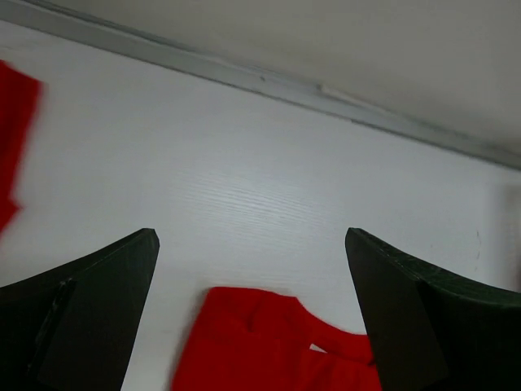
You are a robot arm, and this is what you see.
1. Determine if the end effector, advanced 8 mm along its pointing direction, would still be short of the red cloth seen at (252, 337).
yes
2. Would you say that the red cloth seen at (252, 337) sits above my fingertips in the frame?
no
